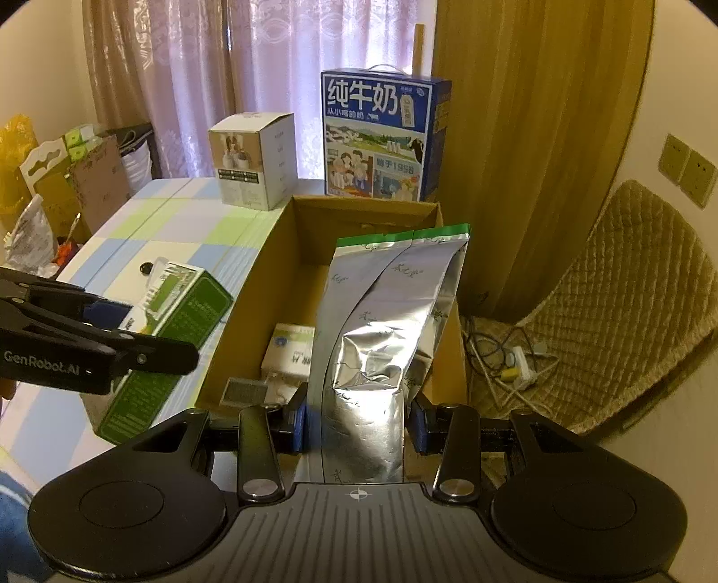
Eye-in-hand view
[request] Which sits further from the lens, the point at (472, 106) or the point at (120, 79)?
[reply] the point at (120, 79)
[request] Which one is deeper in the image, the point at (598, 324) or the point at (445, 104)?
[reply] the point at (598, 324)
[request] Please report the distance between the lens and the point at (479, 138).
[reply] 0.635 m
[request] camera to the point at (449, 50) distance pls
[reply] 0.503 m
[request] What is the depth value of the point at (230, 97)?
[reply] 1.288 m
